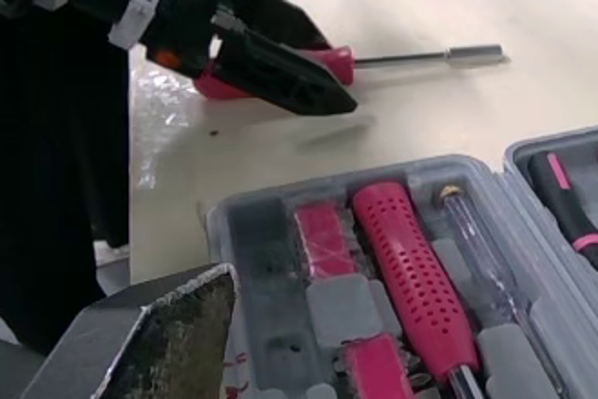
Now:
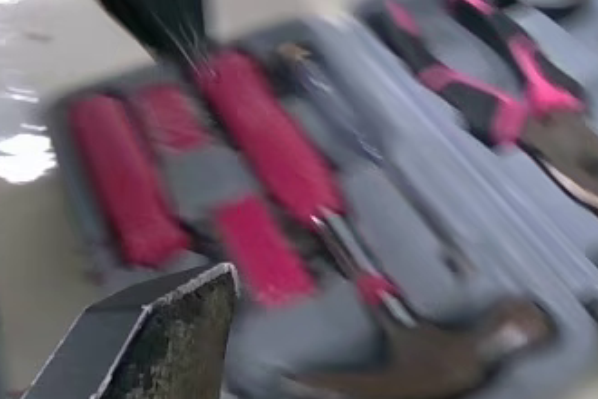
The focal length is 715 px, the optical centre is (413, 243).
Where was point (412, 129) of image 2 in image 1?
[555, 292]
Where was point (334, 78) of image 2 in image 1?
[484, 224]
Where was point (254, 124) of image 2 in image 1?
[401, 260]
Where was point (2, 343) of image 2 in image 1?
out of view
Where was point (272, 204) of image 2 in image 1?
[404, 346]
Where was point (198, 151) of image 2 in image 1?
[341, 276]
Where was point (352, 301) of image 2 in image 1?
out of view
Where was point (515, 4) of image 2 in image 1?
out of view
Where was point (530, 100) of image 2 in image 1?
out of view
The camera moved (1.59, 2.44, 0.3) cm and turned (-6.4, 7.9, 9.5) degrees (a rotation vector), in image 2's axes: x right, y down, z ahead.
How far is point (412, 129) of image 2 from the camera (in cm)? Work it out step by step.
Match in image 1: (555, 292)
Lens distortion: small
Corrected for the turn = (555, 292) rotated by (6.4, -7.9, -9.5) degrees = (454, 197)
Disparity in y = 197 − 129 = 68 px
Pixels from centre = 197 − 243 = -46 px
Depth = (focal length × move down − pixels from centre × move ahead) / disparity = (715 × 2.44 − (-46) × 0.3) / 68 = (1744.6 − (-13.8)) / 68 = 1758.4 / 68 = 25.9 cm
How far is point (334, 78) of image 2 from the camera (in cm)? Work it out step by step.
Match in image 1: (484, 224)
Lens distortion: small
Corrected for the turn = (484, 224) rotated by (6.4, -7.9, -9.5) degrees = (375, 141)
Disparity in y = 141 − 78 = 63 px
Pixels from centre = 141 − 243 = -102 px
Depth = (focal length × move down − pixels from centre × move ahead) / disparity = (715 × 2.44 − (-102) × 0.3) / 63 = (1744.6 − (-30.6)) / 63 = 1775.2 / 63 = 28.2 cm
